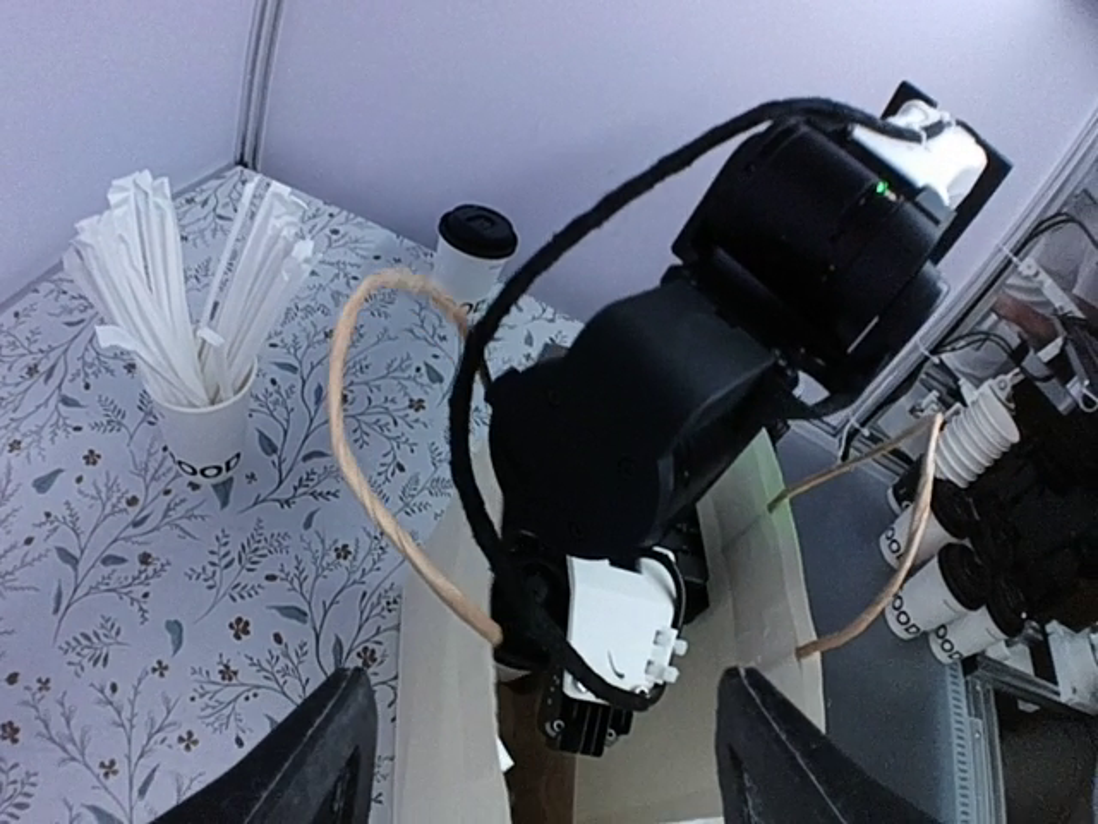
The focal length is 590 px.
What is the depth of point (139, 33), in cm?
45.8
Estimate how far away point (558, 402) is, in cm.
15.2
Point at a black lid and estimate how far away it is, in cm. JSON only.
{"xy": [470, 227], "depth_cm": 60.3}
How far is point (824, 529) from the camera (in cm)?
66.9
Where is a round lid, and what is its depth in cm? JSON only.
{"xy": [1004, 599], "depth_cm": 51.2}
